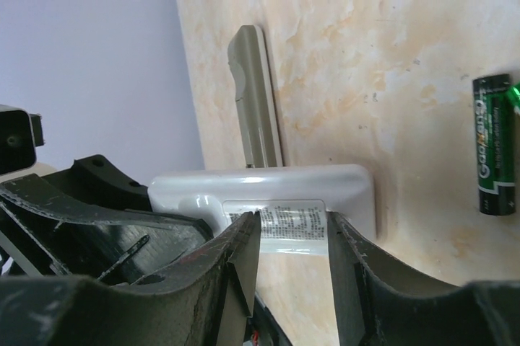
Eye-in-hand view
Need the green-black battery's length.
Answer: 42mm.
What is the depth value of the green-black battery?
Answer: 91mm.
